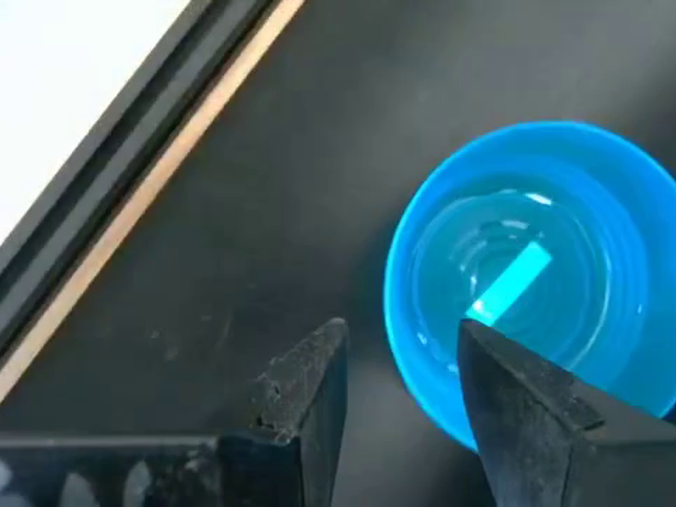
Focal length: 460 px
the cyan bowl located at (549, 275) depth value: 18.9cm.
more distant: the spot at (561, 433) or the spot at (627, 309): The spot at (627, 309).
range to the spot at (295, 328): 19.1cm.
